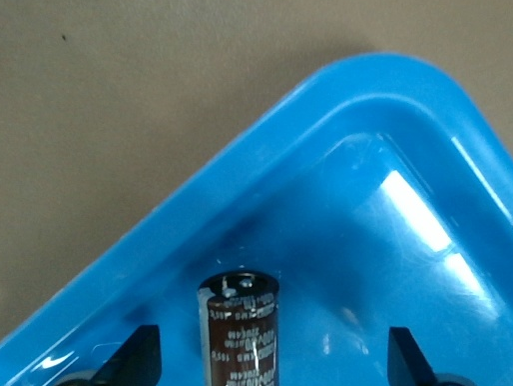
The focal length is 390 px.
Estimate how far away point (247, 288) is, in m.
0.14
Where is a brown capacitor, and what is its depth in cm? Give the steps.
Location: (239, 343)
Edges: (202, 343), (277, 343)
Span in the image = 277 - 202 = 75 px
Actual span ≈ 2.7 cm
Depth = focal length · actual span / span in the image = 390 · 2.7 / 75 = 14.0 cm
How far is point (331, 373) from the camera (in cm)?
16.9
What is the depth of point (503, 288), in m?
0.16
